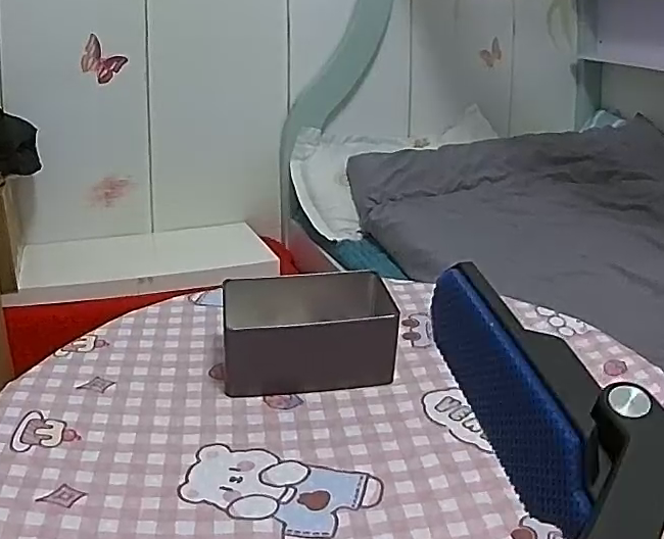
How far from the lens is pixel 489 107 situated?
198.3 cm

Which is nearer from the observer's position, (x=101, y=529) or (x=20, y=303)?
(x=101, y=529)

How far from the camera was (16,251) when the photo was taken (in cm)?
138.7

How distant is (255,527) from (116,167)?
140.7cm

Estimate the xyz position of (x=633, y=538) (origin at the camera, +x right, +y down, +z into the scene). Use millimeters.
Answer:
(35, 32, 61)

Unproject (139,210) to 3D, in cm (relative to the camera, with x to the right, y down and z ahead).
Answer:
(-52.6, -15.5, 167.7)

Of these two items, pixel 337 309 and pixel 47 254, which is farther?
pixel 47 254

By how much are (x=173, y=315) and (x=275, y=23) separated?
1.218m

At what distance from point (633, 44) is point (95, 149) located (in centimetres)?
173.3

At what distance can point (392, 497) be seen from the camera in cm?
41.1

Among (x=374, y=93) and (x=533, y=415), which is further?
(x=374, y=93)

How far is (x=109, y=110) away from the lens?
1.542 meters

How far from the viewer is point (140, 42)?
1504 mm

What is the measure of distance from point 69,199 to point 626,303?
1.365m

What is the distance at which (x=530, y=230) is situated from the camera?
1366 millimetres

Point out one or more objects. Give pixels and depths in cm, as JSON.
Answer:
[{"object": "grey tin box", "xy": [305, 334], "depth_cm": 50.1}]

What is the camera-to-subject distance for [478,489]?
0.413 metres

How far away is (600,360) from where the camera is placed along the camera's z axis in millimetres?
549
